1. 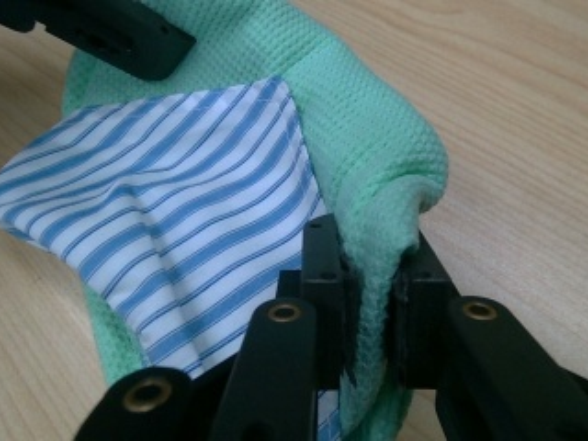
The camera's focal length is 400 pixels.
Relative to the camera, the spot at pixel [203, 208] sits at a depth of 12.3 cm.
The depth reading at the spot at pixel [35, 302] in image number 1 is 14.8 cm.
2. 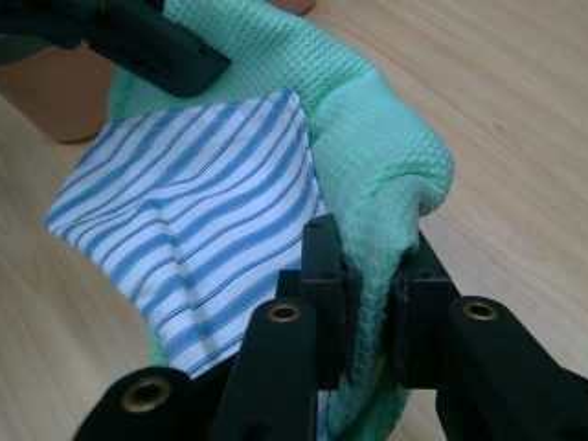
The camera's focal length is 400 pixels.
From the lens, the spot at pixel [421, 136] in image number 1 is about 8.9 cm away.
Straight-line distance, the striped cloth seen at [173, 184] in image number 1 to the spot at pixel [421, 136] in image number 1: 7.9 cm.
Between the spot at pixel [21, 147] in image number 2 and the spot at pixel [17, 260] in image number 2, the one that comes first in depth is the spot at pixel [17, 260] in image number 2.
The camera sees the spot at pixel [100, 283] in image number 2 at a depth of 24.1 cm.
